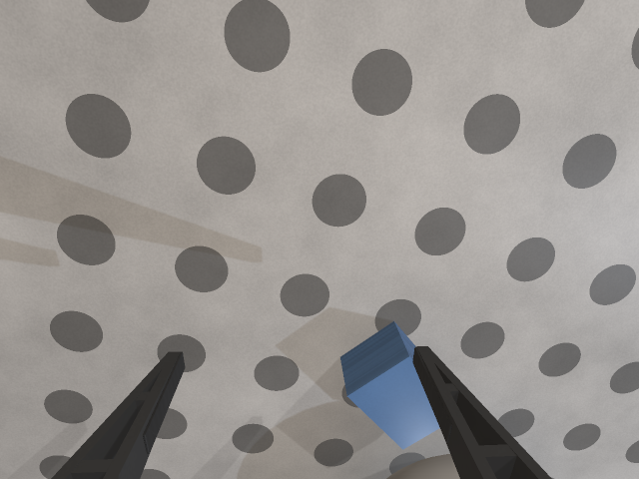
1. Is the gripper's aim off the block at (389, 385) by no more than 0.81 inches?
No
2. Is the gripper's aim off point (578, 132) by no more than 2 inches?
No
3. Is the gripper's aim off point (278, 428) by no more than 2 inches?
No
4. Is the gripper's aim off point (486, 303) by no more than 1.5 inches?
No
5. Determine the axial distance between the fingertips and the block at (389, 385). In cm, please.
1.9 centimetres
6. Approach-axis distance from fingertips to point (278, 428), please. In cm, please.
4.0 centimetres
